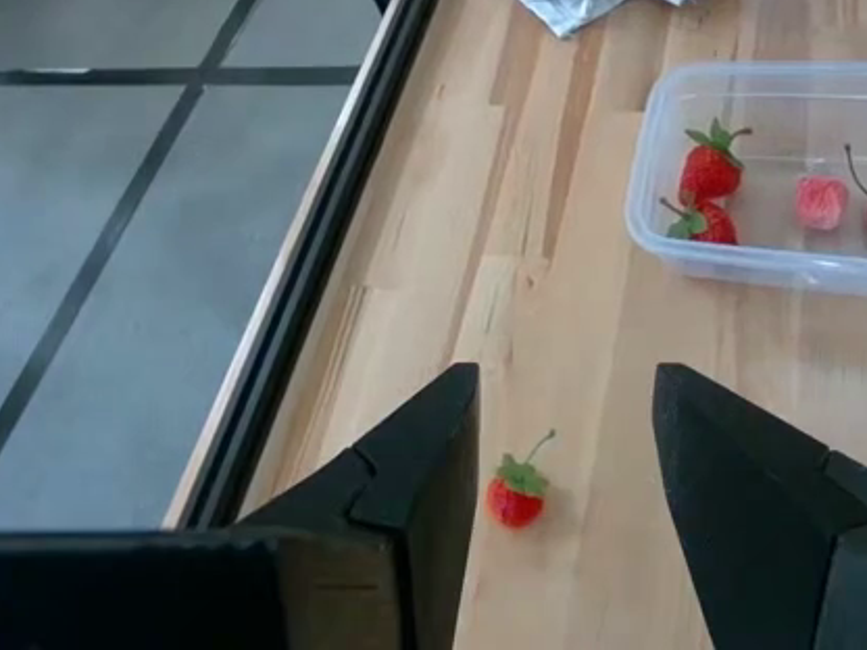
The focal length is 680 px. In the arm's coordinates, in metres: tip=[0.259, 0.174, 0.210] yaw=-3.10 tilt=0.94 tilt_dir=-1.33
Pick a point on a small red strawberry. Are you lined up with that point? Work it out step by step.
Small red strawberry: pixel (515, 494)
Where the gripper would land if lowered straight down: (677, 589)
Gap right in the picture ≈ -0.068 m
Gap up in the picture ≈ 0.041 m
Picture right, in the arm's axes = (cos(yaw), sin(yaw)) = (cos(-3.10), sin(-3.10)) = (-0.999, -0.042)
Picture up, in the arm's axes = (-sin(yaw), cos(yaw)) = (0.042, -0.999)
Move = gap right × picture right + gap up × picture up = -0.068 × (-0.999, -0.042) + 0.041 × (0.042, -0.999) = (0.070, -0.038) m
New position = tip + move = (0.259, 0.174) + (0.070, -0.038) = (0.329, 0.136) m
Distance to move = √(0.070² + (-0.038)²) = 0.080 m
Lined up (within 0.02 m)? 0.080 ≥ 0.02, so no
